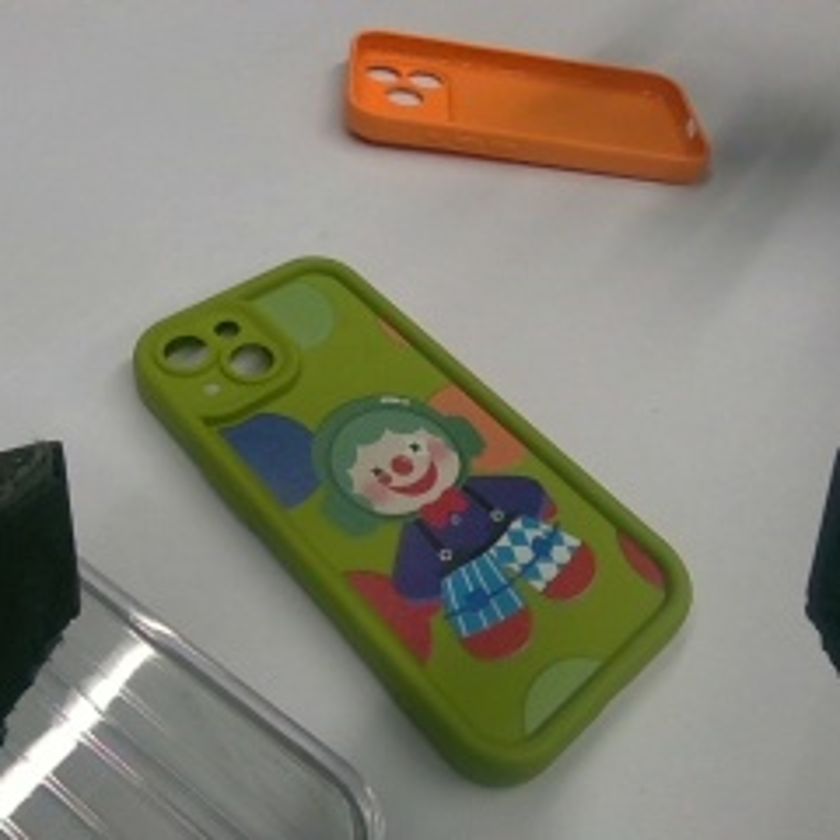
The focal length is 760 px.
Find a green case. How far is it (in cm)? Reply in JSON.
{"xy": [495, 582], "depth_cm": 18.0}
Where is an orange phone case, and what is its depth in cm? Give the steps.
Location: (453, 96)
Edge pixels: (349, 81), (705, 137)
Apparent size = sqrt((705 - 349)**2 + (137 - 81)**2) = 360 px
Actual size ~ 15.6 cm
Depth = focal length * actual size / apparent size = 760 * 15.6 / 360 = 32.9 cm
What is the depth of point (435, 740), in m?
0.16
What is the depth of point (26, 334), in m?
0.23
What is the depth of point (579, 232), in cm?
28.7
